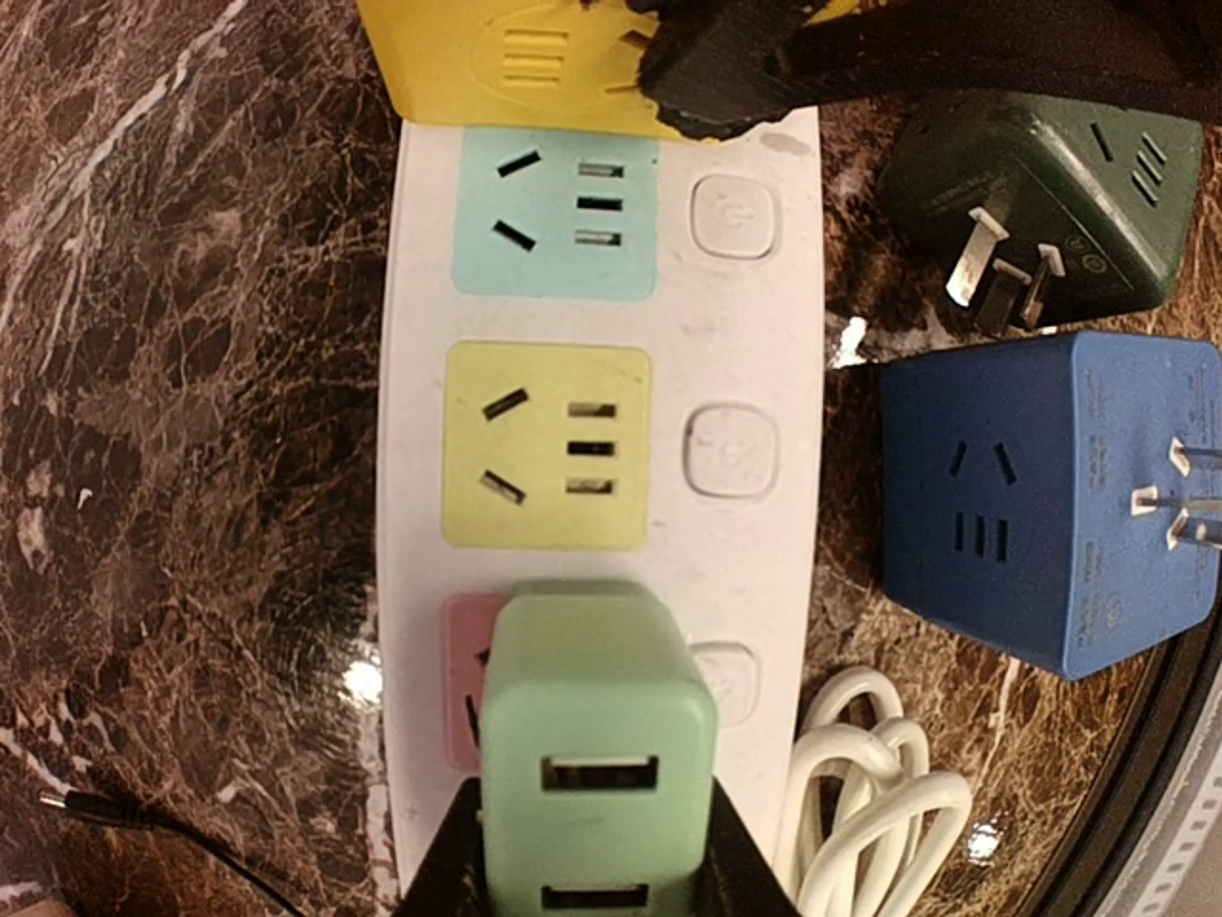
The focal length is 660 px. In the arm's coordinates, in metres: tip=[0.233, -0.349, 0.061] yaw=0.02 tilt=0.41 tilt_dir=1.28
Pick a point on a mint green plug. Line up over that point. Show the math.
Mint green plug: at (600, 707)
Spot straight below the gripper: (610, 808)
Error right in the image ≈ -0.004 m
Error up in the image ≈ 0.029 m
Image right, in the arm's axes = (cos(yaw), sin(yaw)) = (cos(0.02), sin(0.02)) = (1.000, 0.020)
Image up, in the arm's axes = (-sin(yaw), cos(yaw)) = (-0.020, 1.000)
Move = error right · image right + error up · image up = -0.004 · (1.000, 0.020) + 0.029 · (-0.020, 1.000) = (-0.005, 0.029) m
New position = tip + move = (0.233, -0.349) + (-0.005, 0.029) = (0.228, -0.320) m
Length of the move = √((-0.005)² + 0.029²) = 0.029 m
Lined up before the move (within 0.02 m)? 0.029 ≥ 0.02, so no
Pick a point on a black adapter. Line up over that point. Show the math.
Black adapter: at (1066, 195)
Spot straight below the gripper: (610, 808)
Error right in the image ≈ 0.087 m
Error up in the image ≈ 0.100 m
Image right, in the arm's axes = (cos(yaw), sin(yaw)) = (cos(0.02), sin(0.02)) = (1.000, 0.020)
Image up, in the arm's axes = (-sin(yaw), cos(yaw)) = (-0.020, 1.000)
Move = error right · image right + error up · image up = 0.087 · (1.000, 0.020) + 0.100 · (-0.020, 1.000) = (0.085, 0.102) m
New position = tip + move = (0.233, -0.349) + (0.085, 0.102) = (0.318, -0.247) m
Length of the move = √(0.085² + 0.102²) = 0.133 m
Lined up before the move (within 0.02 m)? 0.133 ≥ 0.02, so no
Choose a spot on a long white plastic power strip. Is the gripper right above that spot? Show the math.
Long white plastic power strip: at (728, 325)
Spot straight below the gripper: (610, 808)
Error right in the image ≈ 0.025 m
Error up in the image ≈ 0.076 m
Image right, in the arm's axes = (cos(yaw), sin(yaw)) = (cos(0.02), sin(0.02)) = (1.000, 0.020)
Image up, in the arm's axes = (-sin(yaw), cos(yaw)) = (-0.020, 1.000)
Move = error right · image right + error up · image up = 0.025 · (1.000, 0.020) + 0.076 · (-0.020, 1.000) = (0.023, 0.076) m
New position = tip + move = (0.233, -0.349) + (0.023, 0.076) = (0.256, -0.273) m
Length of the move = √(0.023² + 0.076²) = 0.079 m
Lined up (within 0.02 m)? 0.079 ≥ 0.02, so no
